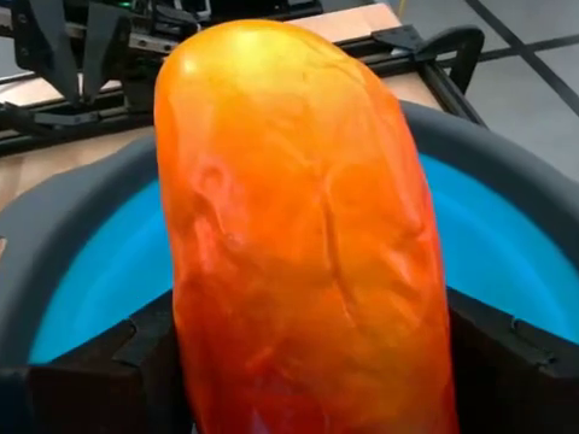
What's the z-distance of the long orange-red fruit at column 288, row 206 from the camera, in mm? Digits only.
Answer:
62
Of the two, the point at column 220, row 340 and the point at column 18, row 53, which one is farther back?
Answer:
point at column 18, row 53
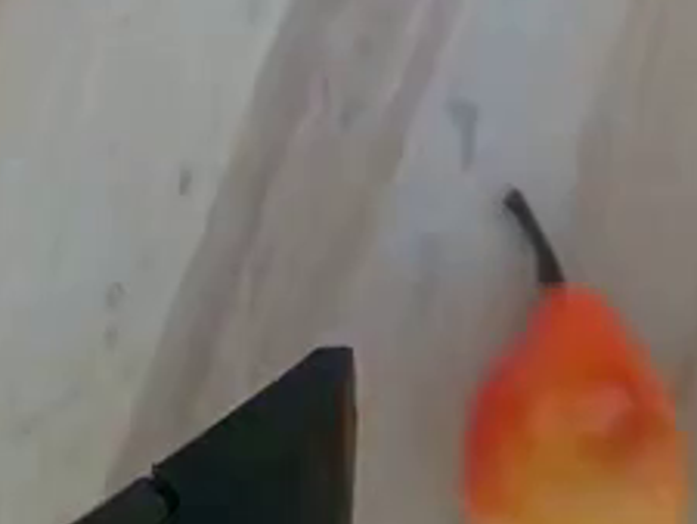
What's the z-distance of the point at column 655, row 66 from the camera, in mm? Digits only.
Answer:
144
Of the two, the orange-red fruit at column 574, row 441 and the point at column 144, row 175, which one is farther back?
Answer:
point at column 144, row 175
